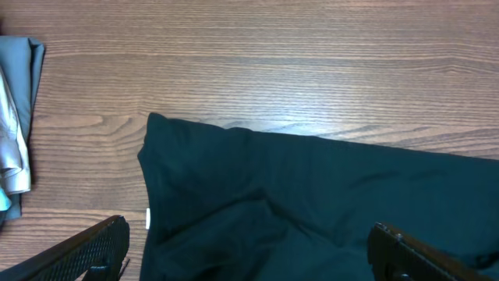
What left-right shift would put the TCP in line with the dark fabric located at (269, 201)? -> 25 mm right
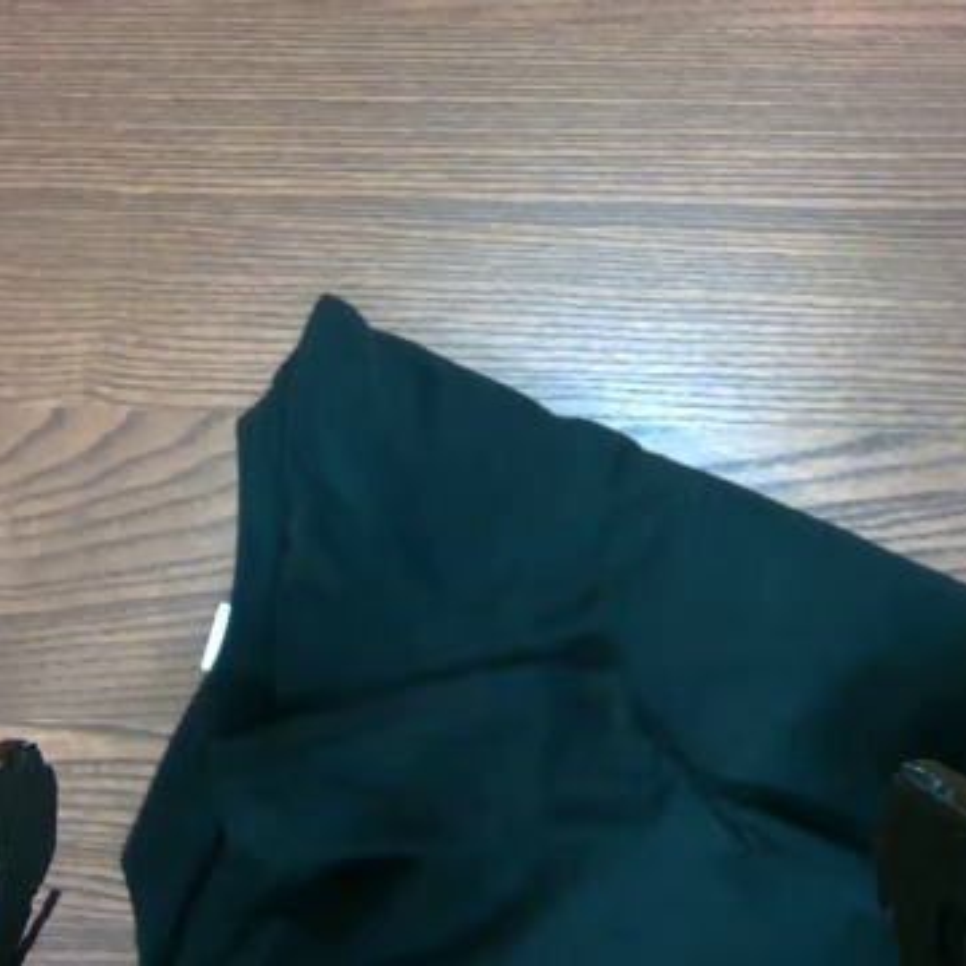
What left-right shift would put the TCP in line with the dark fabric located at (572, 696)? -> 38 mm right
